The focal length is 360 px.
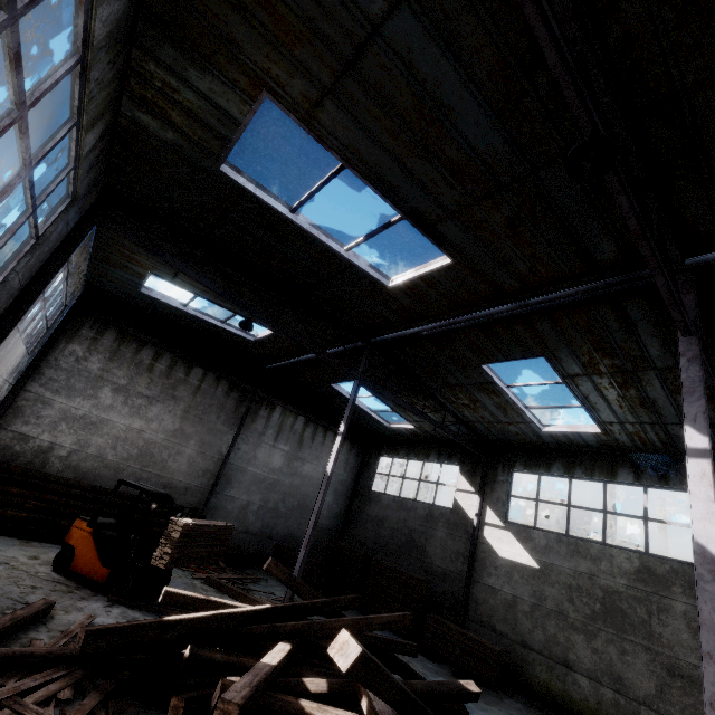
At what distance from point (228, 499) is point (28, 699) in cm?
1212

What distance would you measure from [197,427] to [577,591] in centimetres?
1546

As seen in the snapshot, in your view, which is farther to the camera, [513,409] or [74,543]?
[513,409]

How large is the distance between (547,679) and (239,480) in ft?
44.0

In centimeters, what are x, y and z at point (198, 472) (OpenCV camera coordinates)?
(-699, 503, 1570)

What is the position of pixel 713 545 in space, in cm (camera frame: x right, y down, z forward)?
(430, 227, 432)

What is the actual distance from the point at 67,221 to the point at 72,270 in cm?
381

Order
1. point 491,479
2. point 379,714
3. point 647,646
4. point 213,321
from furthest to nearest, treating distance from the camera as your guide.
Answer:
1. point 491,479
2. point 213,321
3. point 647,646
4. point 379,714

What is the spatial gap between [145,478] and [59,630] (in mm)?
8633

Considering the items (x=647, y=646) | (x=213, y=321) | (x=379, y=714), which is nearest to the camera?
(x=379, y=714)

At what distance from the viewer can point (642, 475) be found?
38.0 feet

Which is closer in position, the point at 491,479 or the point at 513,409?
the point at 513,409

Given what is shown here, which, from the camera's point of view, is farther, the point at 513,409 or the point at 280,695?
the point at 513,409

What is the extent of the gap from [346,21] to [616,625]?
1524 cm

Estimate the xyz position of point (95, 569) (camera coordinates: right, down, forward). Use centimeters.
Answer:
(-633, 511, 863)

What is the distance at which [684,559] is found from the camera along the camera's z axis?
40.2 m

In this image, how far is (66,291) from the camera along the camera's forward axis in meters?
11.1

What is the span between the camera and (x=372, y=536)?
60.3ft

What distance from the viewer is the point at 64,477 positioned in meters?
11.8

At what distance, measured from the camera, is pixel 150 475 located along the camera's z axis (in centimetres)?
1454

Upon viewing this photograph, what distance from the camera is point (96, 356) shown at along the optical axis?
1391cm

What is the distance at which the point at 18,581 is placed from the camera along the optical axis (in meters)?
7.70

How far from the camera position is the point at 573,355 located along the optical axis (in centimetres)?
912
